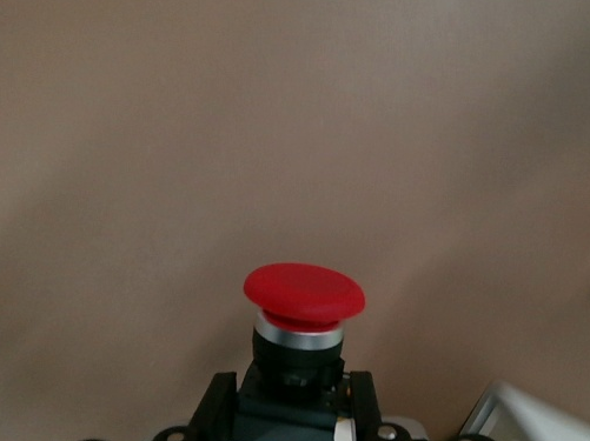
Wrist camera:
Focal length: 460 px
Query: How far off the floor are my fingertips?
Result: Approx. 216 mm.
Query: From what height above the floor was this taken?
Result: Approx. 365 mm.
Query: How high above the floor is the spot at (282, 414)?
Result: Approx. 237 mm.
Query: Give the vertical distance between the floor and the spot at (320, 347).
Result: Approx. 235 mm.
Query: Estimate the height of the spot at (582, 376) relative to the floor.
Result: Approx. 0 mm.
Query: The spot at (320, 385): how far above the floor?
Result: Approx. 232 mm.
